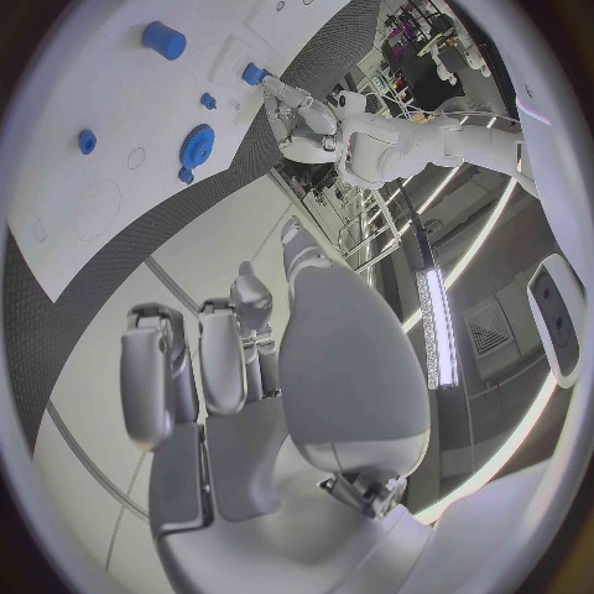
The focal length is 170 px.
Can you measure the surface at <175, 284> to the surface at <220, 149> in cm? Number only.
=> 89.0
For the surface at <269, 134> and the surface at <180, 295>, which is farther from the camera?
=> surface at <180, 295>
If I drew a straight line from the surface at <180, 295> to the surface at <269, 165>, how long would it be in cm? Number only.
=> 81.3
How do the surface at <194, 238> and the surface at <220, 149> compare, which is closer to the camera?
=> surface at <220, 149>
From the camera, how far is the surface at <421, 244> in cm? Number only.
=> 54.4
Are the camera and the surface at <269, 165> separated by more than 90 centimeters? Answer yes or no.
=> No.
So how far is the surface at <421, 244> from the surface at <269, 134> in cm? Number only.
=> 64.7
